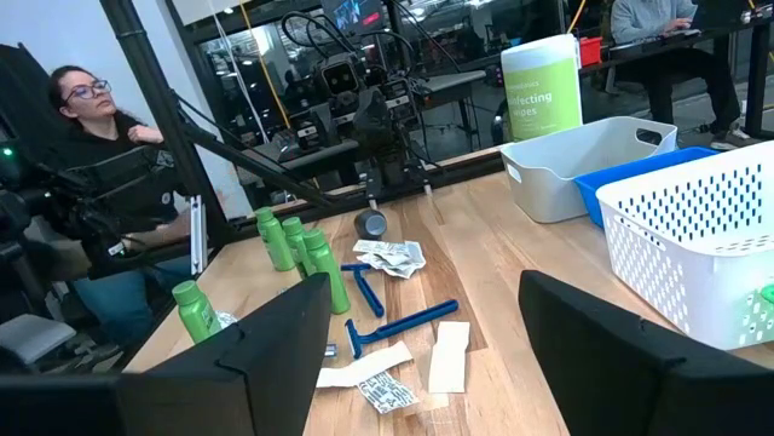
L/R offset to the white perforated basket at (686,212) from the tips?
A: left 27 centimeters B: right 27 centimeters
Answer: B
How far is the white perforated basket at (686,212) in front of your fingers, counting only the gripper's forward direction?
A: 39 centimeters B: 26 centimeters C: 17 centimeters
Answer: B
